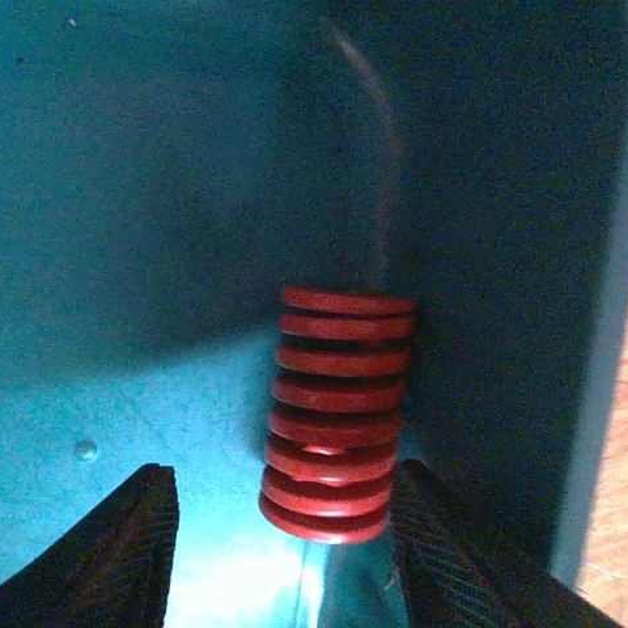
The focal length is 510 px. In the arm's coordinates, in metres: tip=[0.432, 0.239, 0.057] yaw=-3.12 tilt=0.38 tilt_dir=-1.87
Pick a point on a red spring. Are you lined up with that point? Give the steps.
Red spring: at (344, 352)
Going straight down, the gripper lands at: (279, 461)
Gap right in the picture ≈ 0.014 m
Gap up in the picture ≈ 0.023 m
Picture right, in the arm's axes = (cos(yaw), sin(yaw)) = (cos(-3.12), sin(-3.12)) = (-1.000, -0.022)
Picture up, in the arm's axes = (-sin(yaw), cos(yaw)) = (0.022, -1.000)
Move = gap right × picture right + gap up × picture up = 0.014 × (-1.000, -0.022) + 0.023 × (0.022, -1.000) = (-0.013, -0.023) m
Target = tip + move = (0.432, 0.239) + (-0.013, -0.023) = (0.419, 0.216) m
Distance to move = √((-0.013)² + (-0.023)²) = 0.026 m
Lined up (within 0.02 m)? 0.026 ≥ 0.02, so no
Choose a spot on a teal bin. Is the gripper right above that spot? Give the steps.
Teal bin: at (106, 177)
Going straight down, the gripper lands at: (279, 461)
Gap right in the picture ≈ -0.037 m
Gap up in the picture ≈ 0.062 m
Picture right, in the arm's axes = (cos(yaw), sin(yaw)) = (cos(-3.12), sin(-3.12)) = (-1.000, -0.022)
Picture up, in the arm's axes = (-sin(yaw), cos(yaw)) = (0.022, -1.000)
Move = gap right × picture right + gap up × picture up = -0.037 × (-1.000, -0.022) + 0.062 × (0.022, -1.000) = (0.038, -0.061) m
Target = tip + move = (0.432, 0.239) + (0.038, -0.061) = (0.470, 0.178) m
Distance to move = √(0.038² + (-0.061)²) = 0.072 m
Lined up (within 0.02 m)? 0.072 ≥ 0.02, so no
